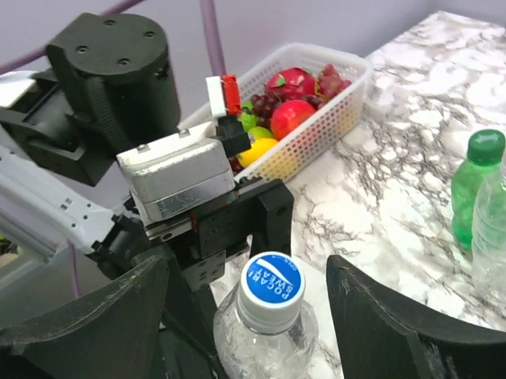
> If a text caption were centered exactly between the cap at pixel (272, 286) and the green bottle at pixel (486, 145), on which side of the caption would the green bottle at pixel (486, 145) be: left or right?
right
> A rangefinder aimed at the cap at pixel (272, 286) accidentally measured the green bottle at pixel (486, 145) instead. Is the resulting reading for the cap at pixel (272, 286) too low or too high?
too high
> Of the cap at pixel (272, 286) or the green bottle at pixel (486, 145), which one would someone be wrong to call the one on the left in this photo?
the green bottle
> Judging sizes from this photo as if everything were the same distance away, would you underestimate or overestimate the size of the cap at pixel (272, 286) relative to the green bottle at pixel (486, 145)?
overestimate
